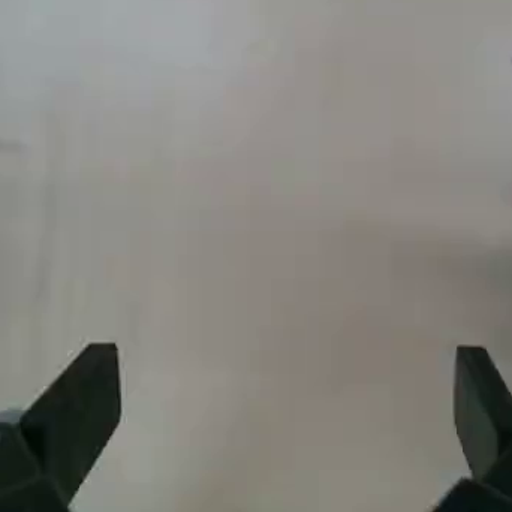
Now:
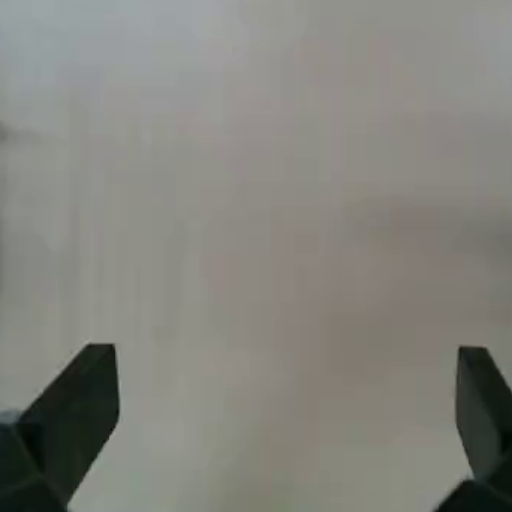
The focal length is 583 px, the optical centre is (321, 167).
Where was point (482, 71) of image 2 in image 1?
[454, 97]
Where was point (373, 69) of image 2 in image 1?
[346, 92]
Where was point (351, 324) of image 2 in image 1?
[317, 345]
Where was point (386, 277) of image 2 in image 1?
[354, 299]
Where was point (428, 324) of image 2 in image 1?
[395, 348]
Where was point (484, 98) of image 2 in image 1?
[455, 123]
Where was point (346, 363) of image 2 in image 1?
[312, 384]
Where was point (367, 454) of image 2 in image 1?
[330, 479]
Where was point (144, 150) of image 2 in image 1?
[119, 163]
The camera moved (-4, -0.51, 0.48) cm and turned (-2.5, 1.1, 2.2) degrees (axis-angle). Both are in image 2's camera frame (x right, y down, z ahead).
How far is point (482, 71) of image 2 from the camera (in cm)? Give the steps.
Same point in image 1: (454, 97)
Lens distortion: small
Corrected for the turn = (454, 97) rotated by (2.5, -1.1, -2.2) degrees = (440, 67)
Parallax in x = 440 - 482 = -42 px
Pixels from centre = 440 - 321 = 119 px
Depth = (focal length * move right - pixels from centre * move ahead) / parallax = (583 * (-4) - 119 * 0.48) / (-42) = (-2332 - 57.12) / (-42) = -2389.12 / (-42) = 56.9 cm
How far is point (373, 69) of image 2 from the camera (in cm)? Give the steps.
Same point in image 1: (346, 92)
Lens distortion: small
Corrected for the turn = (346, 92) rotated by (2.5, -1.1, -2.2) degrees = (332, 65)
Parallax in x = 332 - 373 = -41 px
Pixels from centre = 332 - 321 = 11 px
Depth = (focal length * move right - pixels from centre * move ahead) / parallax = (583 * (-4) - 11 * 0.48) / (-41) = (-2332 - 5.28) / (-41) = -2337.28 / (-41) = 57.0 cm
